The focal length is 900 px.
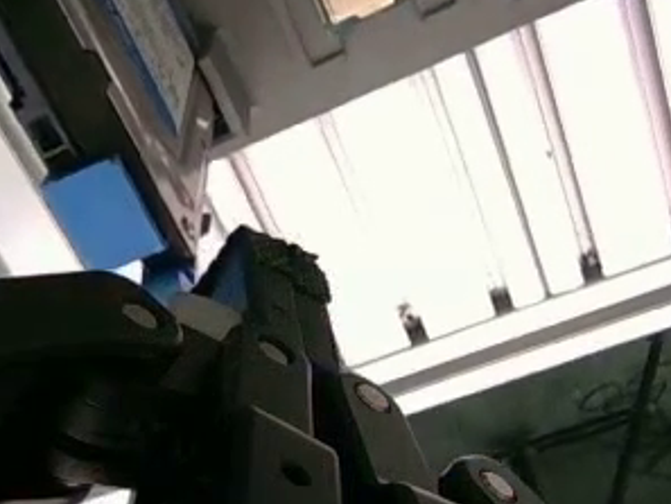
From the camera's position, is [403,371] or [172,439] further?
[403,371]

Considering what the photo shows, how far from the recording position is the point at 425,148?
37.9 cm

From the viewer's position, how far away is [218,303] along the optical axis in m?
0.138

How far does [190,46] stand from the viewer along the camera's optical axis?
1.039ft

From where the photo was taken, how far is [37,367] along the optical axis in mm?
95

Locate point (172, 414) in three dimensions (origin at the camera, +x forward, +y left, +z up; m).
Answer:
(0.109, 0.020, -0.020)

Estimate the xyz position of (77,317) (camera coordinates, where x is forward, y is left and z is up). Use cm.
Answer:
(10.2, 3.0, -0.8)

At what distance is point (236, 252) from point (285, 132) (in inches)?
8.54

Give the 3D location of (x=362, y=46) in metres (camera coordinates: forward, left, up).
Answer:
(0.347, -0.009, 0.076)

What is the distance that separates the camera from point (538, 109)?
0.377 metres

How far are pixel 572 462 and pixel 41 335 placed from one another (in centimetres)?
149.9

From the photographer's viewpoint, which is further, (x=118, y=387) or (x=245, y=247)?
(x=245, y=247)

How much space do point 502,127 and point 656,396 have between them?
120.5cm

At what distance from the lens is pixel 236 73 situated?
0.346 m

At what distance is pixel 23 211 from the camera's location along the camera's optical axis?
0.377 metres

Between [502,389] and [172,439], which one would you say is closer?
[172,439]

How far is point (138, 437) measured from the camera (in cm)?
10.6

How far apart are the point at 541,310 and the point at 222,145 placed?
0.171 meters

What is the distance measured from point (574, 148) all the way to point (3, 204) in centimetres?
23.9

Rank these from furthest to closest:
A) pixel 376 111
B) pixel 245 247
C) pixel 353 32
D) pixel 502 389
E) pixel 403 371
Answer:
1. pixel 502 389
2. pixel 403 371
3. pixel 376 111
4. pixel 353 32
5. pixel 245 247

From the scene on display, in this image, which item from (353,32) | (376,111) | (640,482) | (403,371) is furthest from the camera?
(640,482)

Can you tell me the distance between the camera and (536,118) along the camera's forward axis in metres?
0.379

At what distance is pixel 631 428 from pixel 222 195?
1.111m
